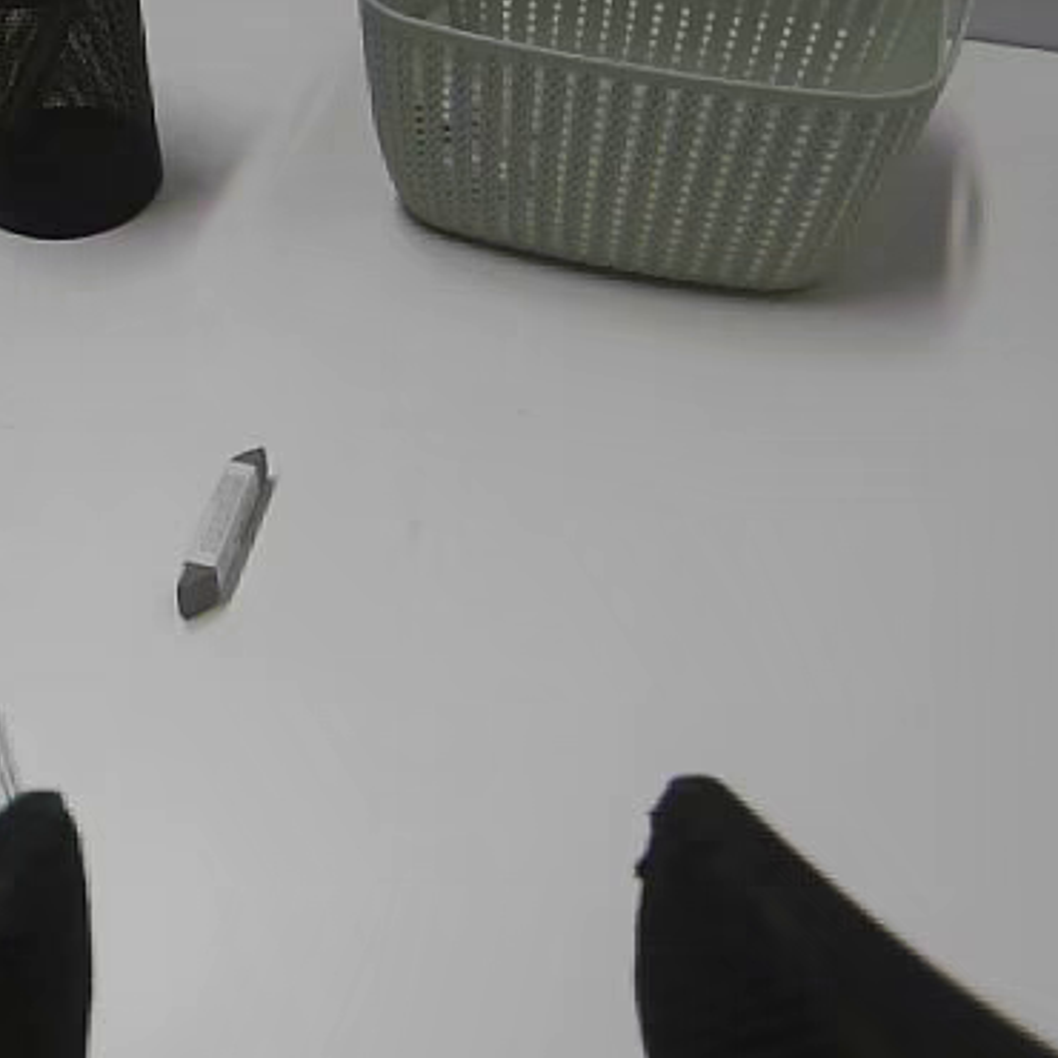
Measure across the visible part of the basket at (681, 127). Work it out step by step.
Actual size ≈ 18.0 cm
Opposite edges: (378, 130), (919, 130)
Size in the image = 919 - 378 = 541 px
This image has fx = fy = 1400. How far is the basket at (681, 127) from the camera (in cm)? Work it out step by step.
Depth = focal length · actual size / size in the image = 1400 · 18.0 / 541 = 46.6 cm
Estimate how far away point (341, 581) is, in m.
0.419
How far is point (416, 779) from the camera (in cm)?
37.6
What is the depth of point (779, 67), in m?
0.566
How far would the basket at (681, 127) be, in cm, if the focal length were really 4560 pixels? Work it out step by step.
Depth = focal length · actual size / size in the image = 4560 · 18.0 / 541 = 151.7 cm
